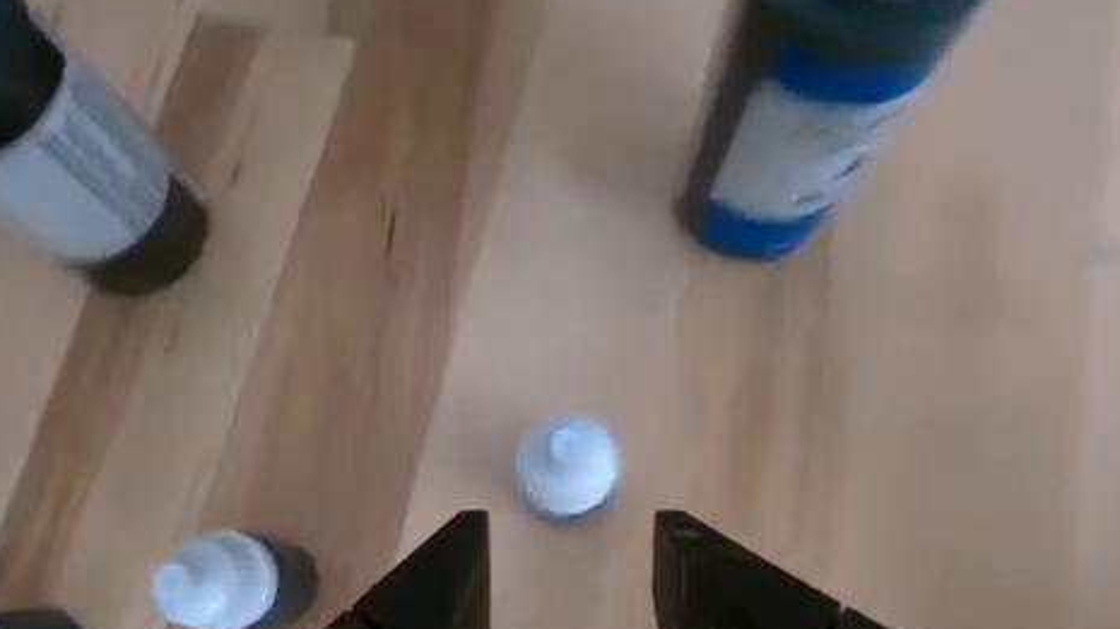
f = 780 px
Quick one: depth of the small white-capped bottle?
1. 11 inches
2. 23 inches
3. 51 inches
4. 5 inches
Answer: 4
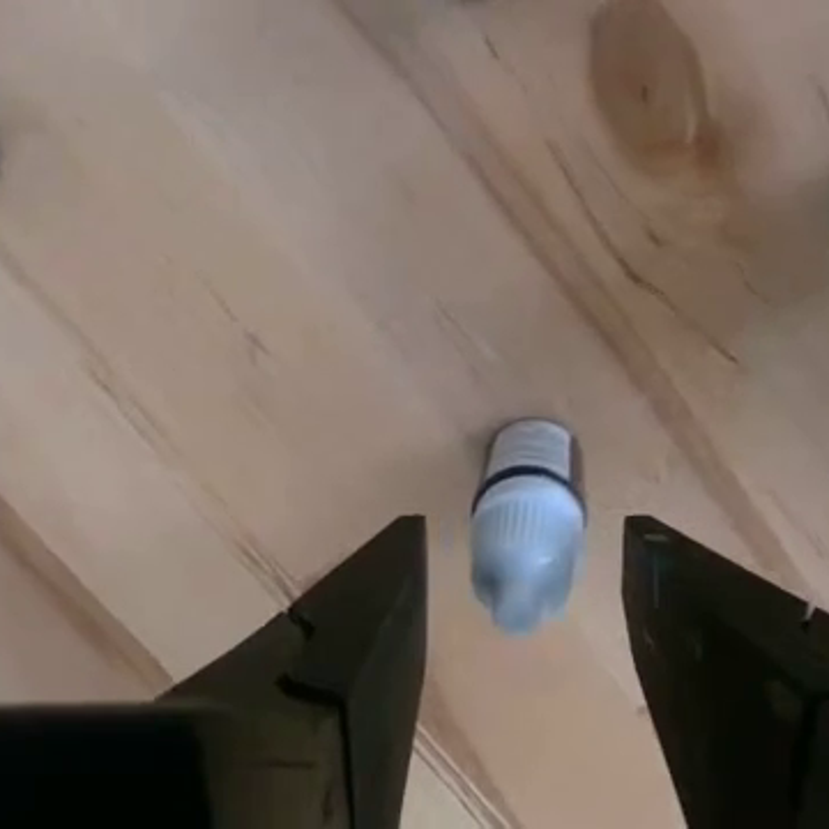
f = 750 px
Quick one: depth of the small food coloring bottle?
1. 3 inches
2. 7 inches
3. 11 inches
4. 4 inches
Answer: 4
